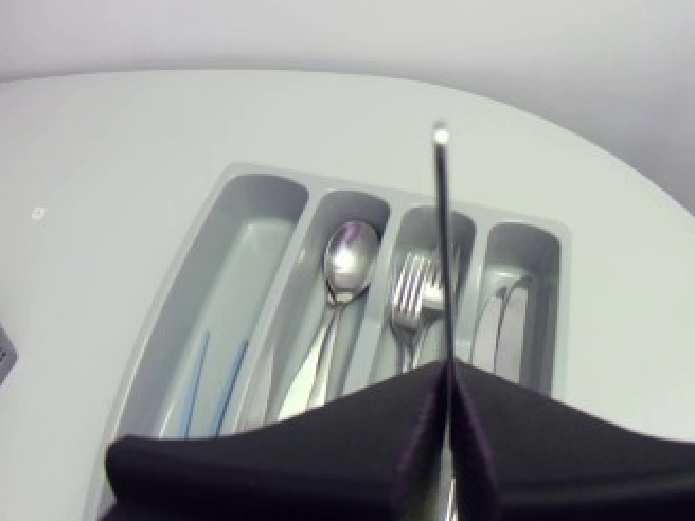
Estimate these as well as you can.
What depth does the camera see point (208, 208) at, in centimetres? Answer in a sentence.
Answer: In camera coordinates, point (208, 208) has a depth of 37cm.
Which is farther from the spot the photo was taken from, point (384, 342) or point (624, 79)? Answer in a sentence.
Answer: Given point (384, 342) and point (624, 79), the farther one from the lens is point (624, 79).
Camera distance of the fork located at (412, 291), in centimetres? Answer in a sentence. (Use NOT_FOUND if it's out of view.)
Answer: The fork located at (412, 291) appears at a camera distance of 36cm.
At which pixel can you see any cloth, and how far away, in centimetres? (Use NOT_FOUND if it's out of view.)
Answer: NOT_FOUND
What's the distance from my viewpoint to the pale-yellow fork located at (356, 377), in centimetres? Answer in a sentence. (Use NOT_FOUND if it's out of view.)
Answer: NOT_FOUND
